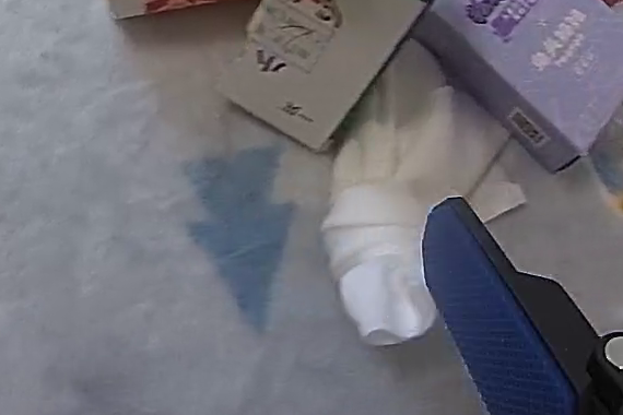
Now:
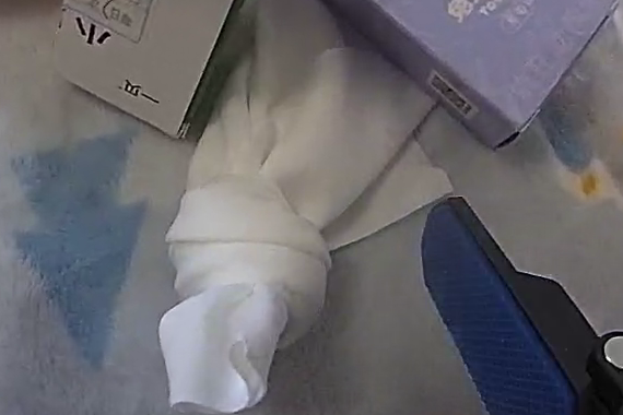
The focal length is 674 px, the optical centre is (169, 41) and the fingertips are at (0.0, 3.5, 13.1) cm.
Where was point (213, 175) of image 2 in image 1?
[356, 179]
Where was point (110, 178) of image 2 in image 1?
[265, 182]
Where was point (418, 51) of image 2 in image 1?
[506, 92]
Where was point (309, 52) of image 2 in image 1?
[424, 88]
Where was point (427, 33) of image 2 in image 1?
[516, 78]
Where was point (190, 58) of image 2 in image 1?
[349, 88]
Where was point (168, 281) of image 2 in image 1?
[321, 262]
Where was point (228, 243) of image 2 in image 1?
[380, 227]
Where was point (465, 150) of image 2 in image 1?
[533, 171]
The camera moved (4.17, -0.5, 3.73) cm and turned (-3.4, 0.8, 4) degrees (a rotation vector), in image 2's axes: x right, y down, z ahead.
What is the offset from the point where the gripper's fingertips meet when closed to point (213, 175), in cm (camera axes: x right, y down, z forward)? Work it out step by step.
Same point in image 1: (356, 179)
Lens distortion: small
With the camera's turn undone = (356, 179) rotated by (3.4, -0.8, -4) degrees = (352, 125)
Parallax in x = 352 − 213 = 139 px
Pixels from centre = 352 − 169 = 183 px
Depth = (focal length × move right − pixels from centre × move ahead) ÷ parallax = (674 × 4.17 − 183 × 3.73) ÷ 139 = (2810.58 − 682.59) ÷ 139 = 2127.99 ÷ 139 = 15.3 cm
Right of the camera = (x − centre x) × depth ÷ focal length = (213 − 169) × 15.3 ÷ 674 = 1.0 cm
Down from the camera = (y − centre y) × depth ÷ focal length = (175 − 41) × 15.3 ÷ 674 = 3.0 cm
From the fingertips = (right, down, depth) − fingertips = (1.0, 3.0, 15.3) − (0.0, 3.5, 13.1) = (1.0, -0.5, 2.2) cm
If I closed now, would that point be between the fingertips? no
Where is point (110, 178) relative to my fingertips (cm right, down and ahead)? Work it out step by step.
Same point in image 1: (265, 182)
Lens distortion: small
With the camera's turn undone = (265, 182) rotated by (3.4, -0.8, -4) degrees = (263, 134)
Parallax in x = 263 − 110 = 153 px
Pixels from centre = 263 − 169 = 94 px
Depth = (focal length × move right − pixels from centre × move ahead) ÷ parallax = (674 × 4.17 − 94 × 3.73) ÷ 153 = (2810.58 − 350.62) ÷ 153 = 2459.96 ÷ 153 = 16.1 cm
Right of the camera = (x − centre x) × depth ÷ focal length = (110 − 169) × 16.1 ÷ 674 = -1.4 cm
Down from the camera = (y − centre y) × depth ÷ focal length = (178 − 41) × 16.1 ÷ 674 = 3.3 cm
From the fingertips = (right, down, depth) − fingertips = (-1.4, 3.3, 16.1) − (0.0, 3.5, 13.1) = (-1.4, -0.2, 3.0) cm
If I closed now, would that point be between the fingertips? no
